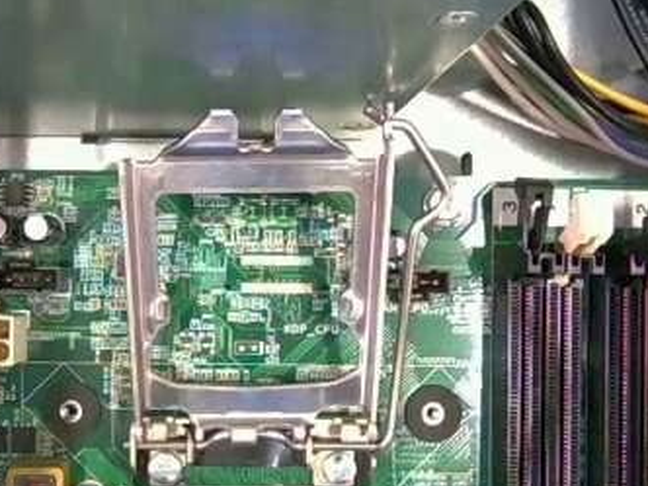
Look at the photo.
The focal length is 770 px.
Please compute the straight-line distance between the point at <75, 465> and the point at <586, 248>. (Unit: mm) Roughly is fine. Format: JSON
Answer:
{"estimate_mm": 111}
Tell me the distance between the camera and the point at <375, 434>. (Unit: mm) Roughly is fine. Format: JSON
Answer:
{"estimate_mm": 158}
What depth does the camera see the point at <75, 465> at (mm)? Roughly is fine. Format: JSON
Answer:
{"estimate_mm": 151}
Distance, the point at <264, 424> to the point at <252, 477> (mm)? Roughly is fine. Format: JSON
Answer:
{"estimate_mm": 12}
